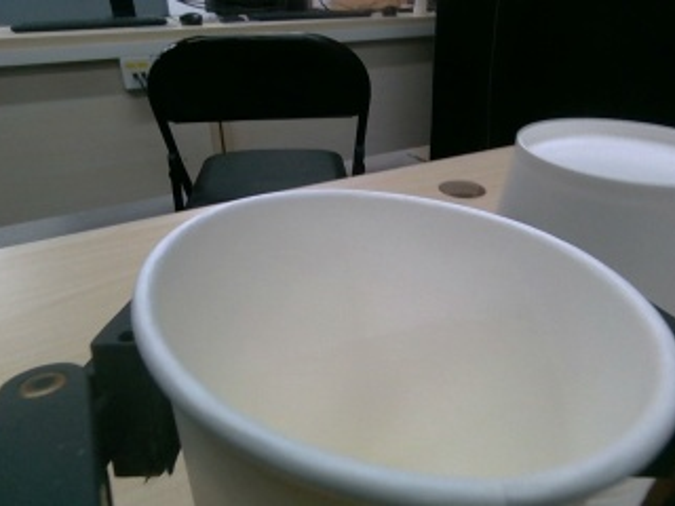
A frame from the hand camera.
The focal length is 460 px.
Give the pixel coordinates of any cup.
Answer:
(408, 348)
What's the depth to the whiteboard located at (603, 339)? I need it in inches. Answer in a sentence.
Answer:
I can't spot any whiteboard.
